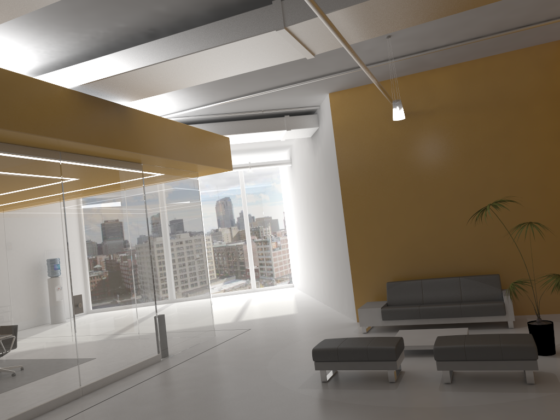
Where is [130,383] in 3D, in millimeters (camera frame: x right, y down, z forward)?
(-2085, 2420, 6760)

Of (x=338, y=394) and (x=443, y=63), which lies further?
(x=443, y=63)

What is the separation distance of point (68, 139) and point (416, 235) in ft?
19.8

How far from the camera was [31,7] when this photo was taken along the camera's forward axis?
4.41 m

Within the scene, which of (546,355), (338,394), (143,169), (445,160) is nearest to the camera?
(338,394)

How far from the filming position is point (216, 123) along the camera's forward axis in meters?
10.4

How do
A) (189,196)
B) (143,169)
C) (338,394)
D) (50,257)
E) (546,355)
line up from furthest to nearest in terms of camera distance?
(189,196)
(143,169)
(50,257)
(546,355)
(338,394)

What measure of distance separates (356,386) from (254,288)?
11773 mm

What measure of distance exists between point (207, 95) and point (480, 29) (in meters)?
4.64

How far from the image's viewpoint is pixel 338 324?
30.5 ft

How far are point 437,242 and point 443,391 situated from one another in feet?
13.6

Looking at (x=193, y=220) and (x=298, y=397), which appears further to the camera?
(x=193, y=220)

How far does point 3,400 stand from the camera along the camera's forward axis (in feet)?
17.7

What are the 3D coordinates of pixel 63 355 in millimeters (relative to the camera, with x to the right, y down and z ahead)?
(-2775, 1863, 6221)

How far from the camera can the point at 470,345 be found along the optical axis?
16.8 ft

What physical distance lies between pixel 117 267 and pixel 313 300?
22.7 feet

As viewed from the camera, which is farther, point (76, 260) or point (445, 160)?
point (445, 160)

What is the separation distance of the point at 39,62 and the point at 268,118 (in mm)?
5026

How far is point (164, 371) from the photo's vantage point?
7.25m

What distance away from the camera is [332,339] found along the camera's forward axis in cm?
614

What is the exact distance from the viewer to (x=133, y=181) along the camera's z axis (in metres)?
7.91

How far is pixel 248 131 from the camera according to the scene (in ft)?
34.5

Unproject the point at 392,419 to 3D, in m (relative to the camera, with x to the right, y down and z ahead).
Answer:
(1.03, 1.92, 4.43)
